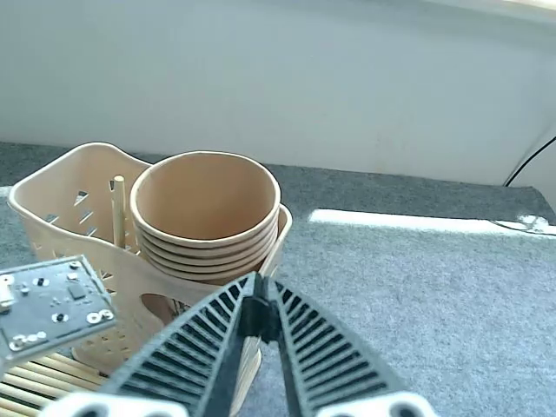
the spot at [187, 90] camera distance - 19.2 inches.
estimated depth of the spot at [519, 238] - 20.2 inches.
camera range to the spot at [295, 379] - 3.5 inches.
